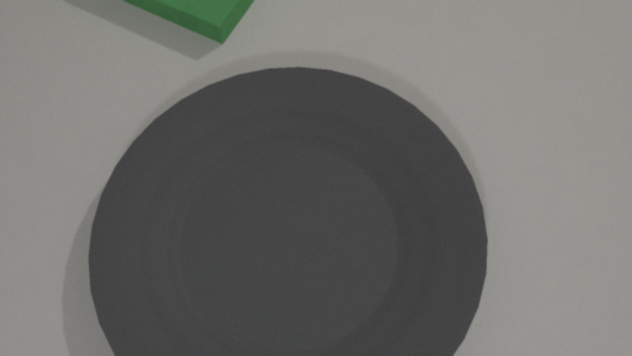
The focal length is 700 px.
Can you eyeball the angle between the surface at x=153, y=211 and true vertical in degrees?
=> 72
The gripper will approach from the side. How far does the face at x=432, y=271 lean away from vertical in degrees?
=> 73
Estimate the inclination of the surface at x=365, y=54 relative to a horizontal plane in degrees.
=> 0
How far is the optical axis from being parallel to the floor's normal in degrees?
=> 26
